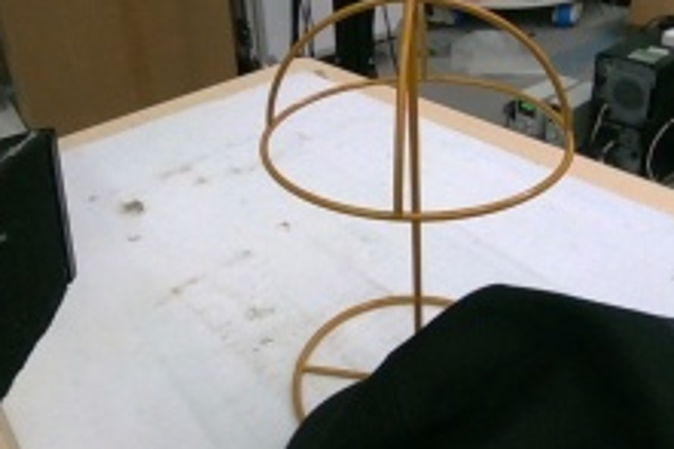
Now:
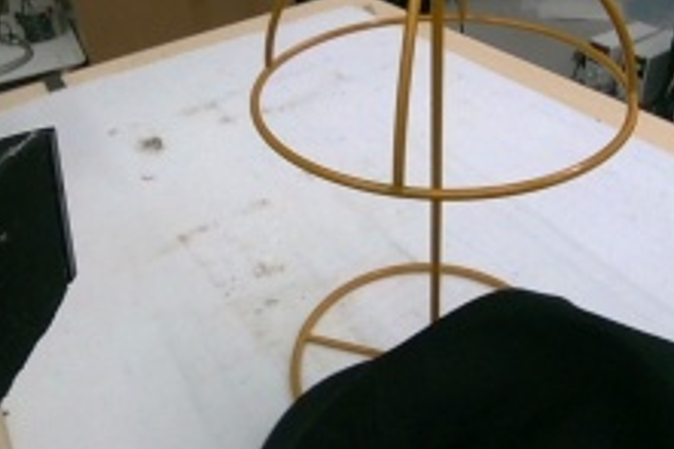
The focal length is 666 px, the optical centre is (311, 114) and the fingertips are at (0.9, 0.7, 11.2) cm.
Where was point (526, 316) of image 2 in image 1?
[512, 301]
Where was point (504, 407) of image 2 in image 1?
[503, 373]
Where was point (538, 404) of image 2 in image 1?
[529, 367]
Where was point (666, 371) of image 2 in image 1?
[625, 334]
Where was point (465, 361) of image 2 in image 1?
[468, 342]
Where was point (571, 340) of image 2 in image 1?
[550, 315]
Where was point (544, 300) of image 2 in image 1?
[526, 290]
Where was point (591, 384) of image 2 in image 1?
[569, 347]
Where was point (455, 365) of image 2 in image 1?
[460, 345]
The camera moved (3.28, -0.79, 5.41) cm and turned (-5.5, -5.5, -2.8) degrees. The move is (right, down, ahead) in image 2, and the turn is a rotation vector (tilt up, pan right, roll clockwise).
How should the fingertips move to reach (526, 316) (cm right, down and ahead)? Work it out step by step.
Match in image 1: (512, 301)
Lens distortion: small
Without the rotation = (512, 301) rotated by (5.5, 5.5, 2.8) degrees = (570, 250)
Shift in y = 250 − 316 = -66 px
Pixels from centre = 250 − 114 = 136 px
Depth = (focal length × move down − pixels from centre × move ahead) / shift = (666 × (-0.79) − 136 × 5.41) / (-66) = (-526.14 − 735.76) / (-66) = -1261.9 / (-66) = 19.1 cm
Right of the camera = (x − centre x) × depth / focal length = (526 − 311) × 19.1 / 666 = 6.2 cm
Down from the camera = (y − centre y) × depth / focal length = (316 − 114) × 19.1 / 666 = 5.8 cm
Offset = (right, down, depth) − fingertips = (6.2, 5.8, 19.1) − (0.9, 0.7, 11.2) = (5.3, 5.1, 7.9) cm
Between the fingers? no
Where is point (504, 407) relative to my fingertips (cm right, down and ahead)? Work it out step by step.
Match in image 1: (503, 373)
Lens distortion: small
Without the rotation = (503, 373) rotated by (5.5, 5.5, 2.8) degrees = (555, 319)
Shift in y = 319 − 407 = -88 px
Pixels from centre = 319 − 114 = 205 px
Depth = (focal length × move down − pixels from centre × move ahead) / shift = (666 × (-0.79) − 205 × 5.41) / (-88) = (-526.14 − 1109.05) / (-88) = -1635.19 / (-88) = 18.6 cm
Right of the camera = (x − centre x) × depth / focal length = (504 − 311) × 18.6 / 666 = 5.4 cm
Down from the camera = (y − centre y) × depth / focal length = (407 − 114) × 18.6 / 666 = 8.2 cm
Offset = (right, down, depth) − fingertips = (5.4, 8.2, 18.6) − (0.9, 0.7, 11.2) = (4.5, 7.5, 7.4) cm
Between the fingers? no
